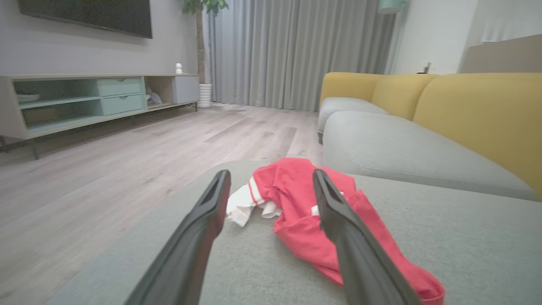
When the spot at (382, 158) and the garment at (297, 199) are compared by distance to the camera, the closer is the garment at (297, 199).
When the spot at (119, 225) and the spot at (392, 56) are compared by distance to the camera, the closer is the spot at (119, 225).
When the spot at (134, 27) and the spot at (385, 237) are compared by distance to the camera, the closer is the spot at (385, 237).
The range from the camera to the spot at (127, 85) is 1.78 meters.
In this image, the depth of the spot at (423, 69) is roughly 2.02 meters.
